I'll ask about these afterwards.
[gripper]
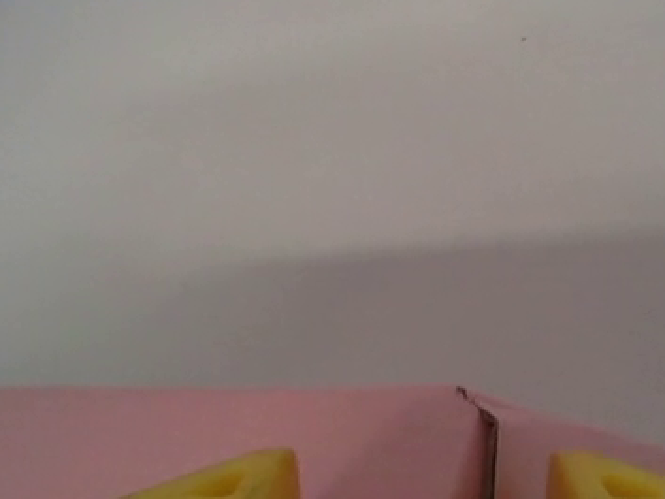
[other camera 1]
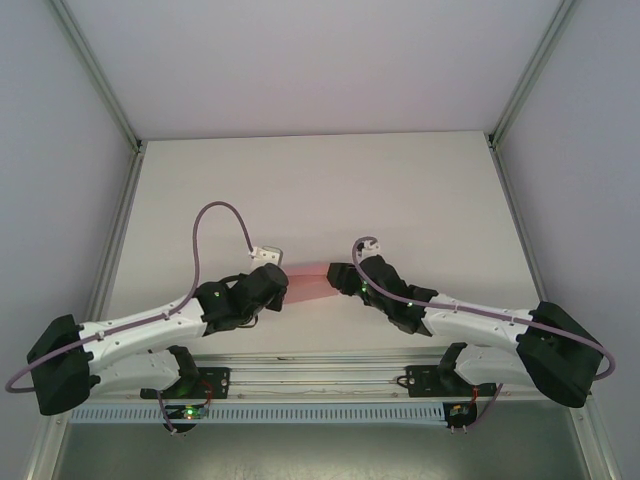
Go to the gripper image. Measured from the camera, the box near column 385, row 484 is ninety-eight millimetres away.
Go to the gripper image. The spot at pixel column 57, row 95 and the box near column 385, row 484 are four hundred thirty-five millimetres apart.
